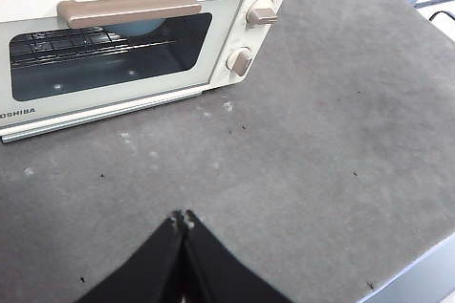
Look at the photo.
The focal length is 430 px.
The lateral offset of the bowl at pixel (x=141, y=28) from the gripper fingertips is 4.5 centimetres left.
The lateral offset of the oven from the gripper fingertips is 7.2 centimetres left.
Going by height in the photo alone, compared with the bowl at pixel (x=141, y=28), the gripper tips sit lower.
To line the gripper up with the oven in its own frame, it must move 3.9 centimetres up.
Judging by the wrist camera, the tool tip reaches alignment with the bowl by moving up.
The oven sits 37.6 centimetres from the camera.
